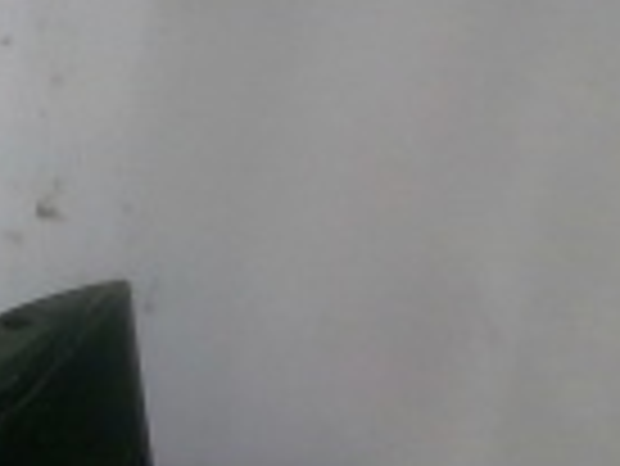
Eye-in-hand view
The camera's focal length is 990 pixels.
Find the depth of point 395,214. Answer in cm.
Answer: about 29.9 cm
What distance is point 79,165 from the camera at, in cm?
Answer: about 31.5 cm
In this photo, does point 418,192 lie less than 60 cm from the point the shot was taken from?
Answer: yes
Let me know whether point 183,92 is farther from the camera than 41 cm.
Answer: no
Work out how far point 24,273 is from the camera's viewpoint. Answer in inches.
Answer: about 12.7 in
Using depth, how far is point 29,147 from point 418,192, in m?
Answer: about 0.119 m
